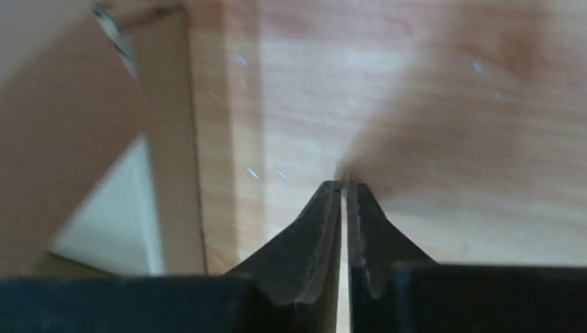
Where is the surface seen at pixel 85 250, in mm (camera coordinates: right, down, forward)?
(-90, 36, 220)

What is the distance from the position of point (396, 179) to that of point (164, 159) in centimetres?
7.1

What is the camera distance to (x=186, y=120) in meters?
0.156

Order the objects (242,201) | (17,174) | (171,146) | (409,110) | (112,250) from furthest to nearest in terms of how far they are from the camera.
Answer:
(112,250)
(242,201)
(171,146)
(409,110)
(17,174)

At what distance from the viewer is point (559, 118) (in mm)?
113

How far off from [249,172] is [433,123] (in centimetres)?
6.6

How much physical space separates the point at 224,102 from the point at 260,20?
3.1 centimetres

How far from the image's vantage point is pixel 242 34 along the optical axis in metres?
0.139

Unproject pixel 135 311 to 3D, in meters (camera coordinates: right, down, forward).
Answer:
(-0.011, 0.010, 0.034)

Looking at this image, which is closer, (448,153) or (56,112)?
(56,112)

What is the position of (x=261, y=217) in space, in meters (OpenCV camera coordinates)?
(-0.011, 0.018, 0.173)

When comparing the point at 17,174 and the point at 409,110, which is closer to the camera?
the point at 17,174

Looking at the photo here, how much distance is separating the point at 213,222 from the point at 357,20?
0.323 ft

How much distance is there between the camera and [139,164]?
0.464ft

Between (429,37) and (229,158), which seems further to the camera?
(229,158)

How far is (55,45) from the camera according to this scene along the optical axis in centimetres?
11.0

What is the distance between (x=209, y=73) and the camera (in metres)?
0.151

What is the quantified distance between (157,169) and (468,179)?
92mm

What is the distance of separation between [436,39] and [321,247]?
0.061 metres

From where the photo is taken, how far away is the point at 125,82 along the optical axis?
121 millimetres

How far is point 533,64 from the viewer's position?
0.109 m

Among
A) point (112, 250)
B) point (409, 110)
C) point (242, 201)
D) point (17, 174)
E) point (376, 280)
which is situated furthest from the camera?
point (112, 250)

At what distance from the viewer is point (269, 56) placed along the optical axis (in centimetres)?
13.9
